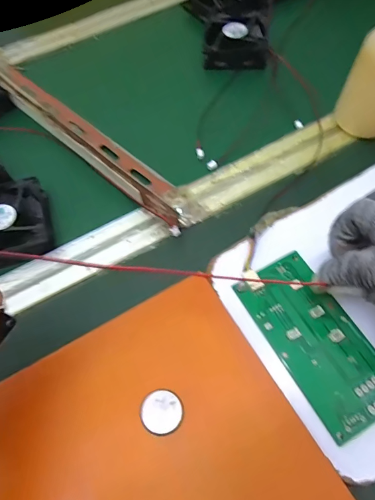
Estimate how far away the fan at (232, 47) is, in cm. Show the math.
Edges: (203, 41), (268, 42)
True span: about 8.2 cm
Span in the image = sqrt((268 - 203)^2 + (42 - 41)^2) = 65 px
Focal length: about 370 px
Depth = focal length * true span / span in the image = 370 * 8.2 / 65 = 46.7 cm
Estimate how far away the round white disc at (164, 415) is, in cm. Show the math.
Edges: (161, 389), (161, 436)
True span: about 3.3 cm
Span in the image = 436 - 389 = 47 px
Depth = focal length * true span / span in the image = 370 * 3.3 / 47 = 26.0 cm
